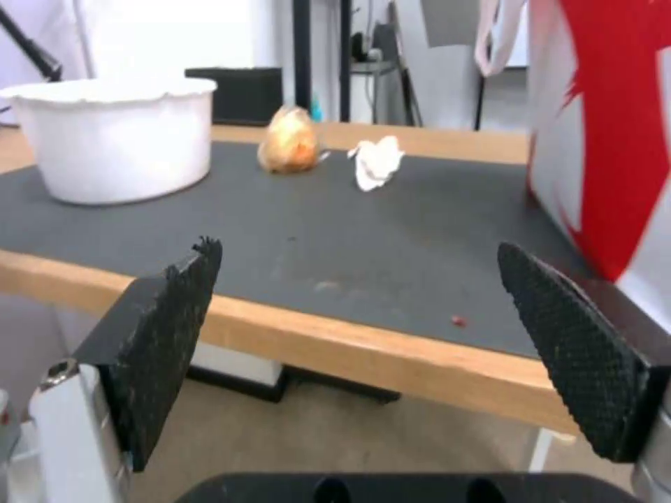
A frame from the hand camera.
<question>Tell me how far into the scene point (355, 445) sits, measured from the camera. [millimetres] Answer in JSON.</question>
<answer>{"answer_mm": 1113}</answer>
<question>What is the direct line distance between point (355, 445) and the bag at pixel (608, 133), in millimetres? Answer in JSON.</question>
<answer>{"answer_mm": 1060}</answer>
<question>how far away is point (607, 401) from the camera in this shot
[millimetres] Answer in JSON.</question>
<answer>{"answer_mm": 78}</answer>
